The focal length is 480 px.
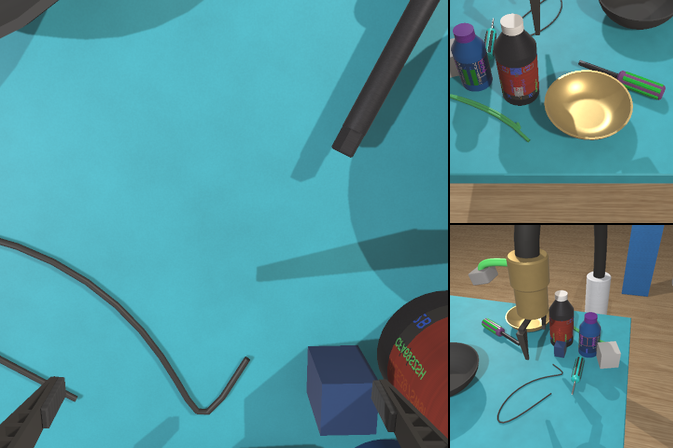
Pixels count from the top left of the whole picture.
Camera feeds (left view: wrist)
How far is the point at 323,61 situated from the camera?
0.202 metres

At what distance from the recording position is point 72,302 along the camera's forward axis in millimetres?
227

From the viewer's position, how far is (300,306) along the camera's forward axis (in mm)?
230

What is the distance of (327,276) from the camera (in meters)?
0.226

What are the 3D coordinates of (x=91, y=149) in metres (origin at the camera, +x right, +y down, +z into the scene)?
(-0.057, -0.032, 0.209)

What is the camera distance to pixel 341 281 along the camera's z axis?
0.745ft

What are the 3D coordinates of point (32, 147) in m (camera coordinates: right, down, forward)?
(-0.083, -0.033, 0.208)

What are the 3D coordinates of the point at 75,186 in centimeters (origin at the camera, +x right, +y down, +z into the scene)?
(-6.6, -1.7, 21.3)

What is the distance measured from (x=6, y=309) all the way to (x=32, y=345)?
22 mm

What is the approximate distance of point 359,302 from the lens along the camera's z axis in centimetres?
23.0

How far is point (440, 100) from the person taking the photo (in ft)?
0.680

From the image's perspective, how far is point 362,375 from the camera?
0.689 feet

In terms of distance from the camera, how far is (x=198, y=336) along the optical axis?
233mm
